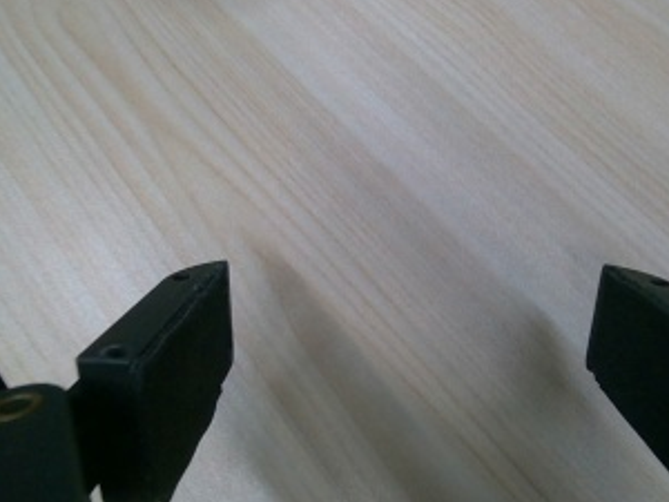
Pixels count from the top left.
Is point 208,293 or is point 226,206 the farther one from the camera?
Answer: point 226,206
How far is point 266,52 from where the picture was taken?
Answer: 140 mm
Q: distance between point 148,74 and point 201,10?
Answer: 26 mm
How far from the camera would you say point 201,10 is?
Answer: 146 mm
